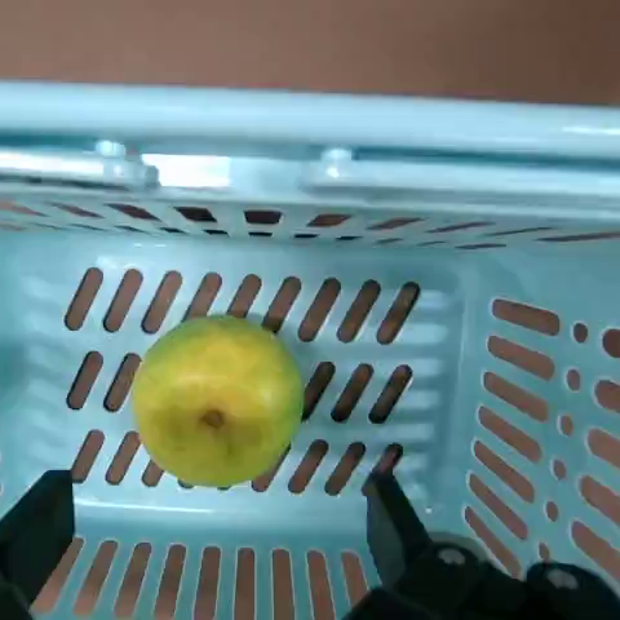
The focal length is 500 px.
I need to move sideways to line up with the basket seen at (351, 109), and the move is 1.1 inches right.
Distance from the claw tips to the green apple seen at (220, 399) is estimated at 2.5 inches.
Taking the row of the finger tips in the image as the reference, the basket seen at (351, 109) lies above it.
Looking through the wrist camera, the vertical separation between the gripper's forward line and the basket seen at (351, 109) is 3.8 inches up.
